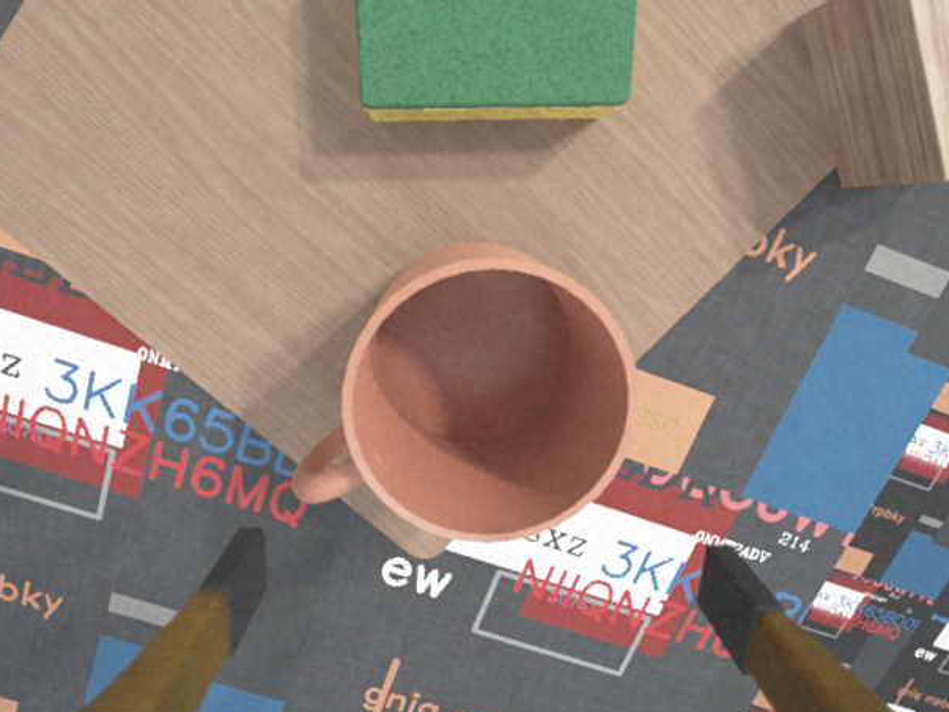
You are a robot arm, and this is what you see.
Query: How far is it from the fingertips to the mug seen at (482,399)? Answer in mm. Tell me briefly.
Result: It measures 152 mm.
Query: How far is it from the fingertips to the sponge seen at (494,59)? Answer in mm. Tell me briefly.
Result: It measures 171 mm.
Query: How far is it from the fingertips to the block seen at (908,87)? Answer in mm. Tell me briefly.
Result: It measures 211 mm.
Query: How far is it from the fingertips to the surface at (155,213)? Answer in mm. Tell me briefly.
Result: It measures 214 mm.
